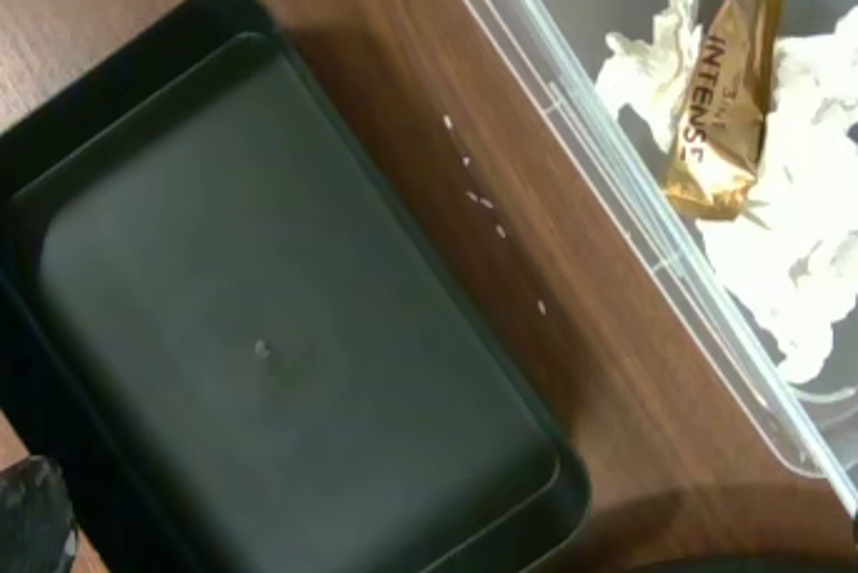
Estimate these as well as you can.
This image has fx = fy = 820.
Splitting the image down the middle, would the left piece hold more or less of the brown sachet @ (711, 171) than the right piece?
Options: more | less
less
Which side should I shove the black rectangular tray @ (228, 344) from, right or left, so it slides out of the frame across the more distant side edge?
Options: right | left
left
